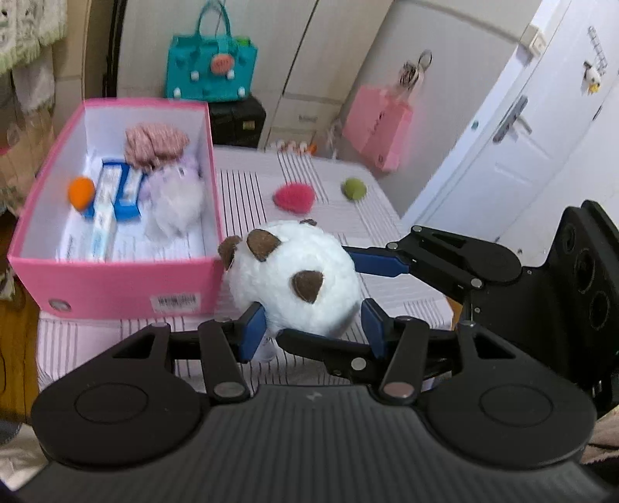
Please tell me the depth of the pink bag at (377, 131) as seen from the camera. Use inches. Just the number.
42.0
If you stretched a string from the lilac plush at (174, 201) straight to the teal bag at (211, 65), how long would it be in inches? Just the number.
26.3
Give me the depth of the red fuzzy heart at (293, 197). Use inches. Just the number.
17.3
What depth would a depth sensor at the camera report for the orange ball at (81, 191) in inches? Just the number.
11.2
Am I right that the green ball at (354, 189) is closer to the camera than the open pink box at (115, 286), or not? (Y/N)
N
